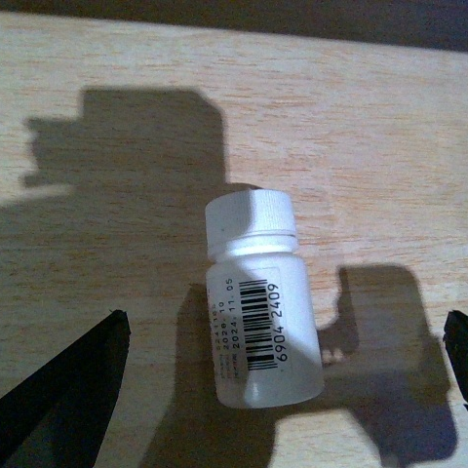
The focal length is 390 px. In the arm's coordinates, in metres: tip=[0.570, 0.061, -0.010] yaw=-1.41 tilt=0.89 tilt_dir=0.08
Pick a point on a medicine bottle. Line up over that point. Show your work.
Medicine bottle: pixel (260, 301)
Where the gripper would land: (283, 325)
Error right in the picture ≈ -0.006 m
Error up in the picture ≈ 0.005 m
Picture right, in the arm's axes = (cos(yaw), sin(yaw)) = (cos(-1.41), sin(-1.41)) = (0.160, -0.987)
Picture up, in the arm's axes = (-sin(yaw), cos(yaw)) = (0.987, 0.160)
Move = error right * picture right + error up * picture up = -0.006 * (0.160, -0.987) + 0.005 * (0.987, 0.160) = (0.004, 0.007) m
Goal = tip + move = (0.570, 0.061) + (0.004, 0.007) = (0.574, 0.068) m
Length of the move = sqrt(0.004^2 + 0.007^2) = 0.008 m
Lined up already (within 0.02 m)? 0.008 < 0.02, so yes
